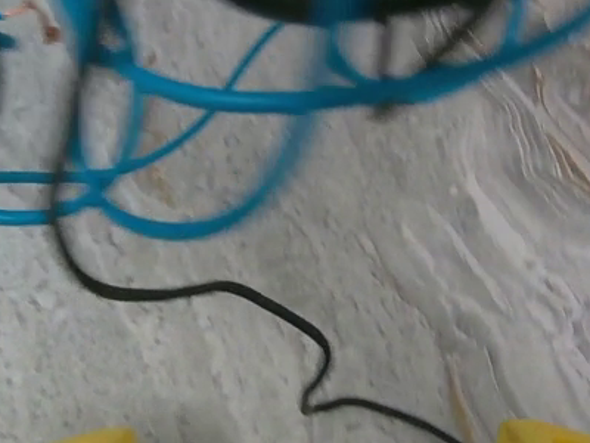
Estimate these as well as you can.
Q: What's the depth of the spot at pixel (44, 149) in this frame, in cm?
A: 14.0 cm
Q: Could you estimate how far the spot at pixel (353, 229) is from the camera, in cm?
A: 14.3 cm
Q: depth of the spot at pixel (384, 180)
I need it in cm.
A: 15.1 cm
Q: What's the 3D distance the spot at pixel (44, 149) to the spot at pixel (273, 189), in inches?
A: 2.2 in
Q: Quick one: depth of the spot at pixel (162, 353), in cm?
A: 12.2 cm
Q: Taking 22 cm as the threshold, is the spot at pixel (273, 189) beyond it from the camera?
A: no
